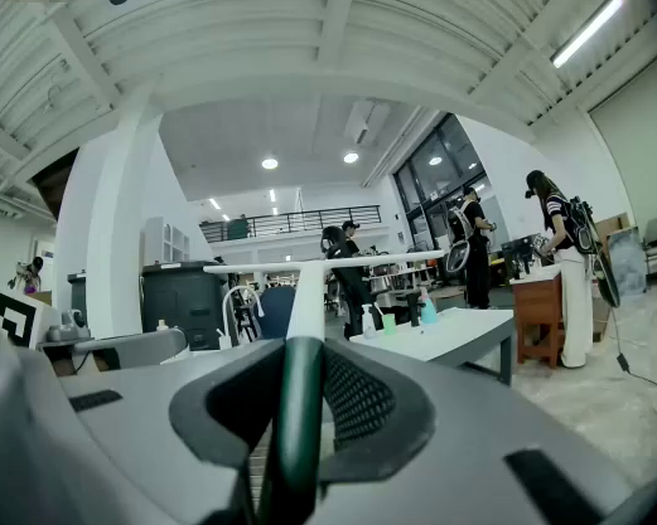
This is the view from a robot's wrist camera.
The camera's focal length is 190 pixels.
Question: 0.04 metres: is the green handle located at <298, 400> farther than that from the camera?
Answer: Yes

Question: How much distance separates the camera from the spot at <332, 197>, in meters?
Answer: 6.64 metres

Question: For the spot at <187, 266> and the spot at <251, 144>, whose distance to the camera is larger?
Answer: The spot at <251, 144>

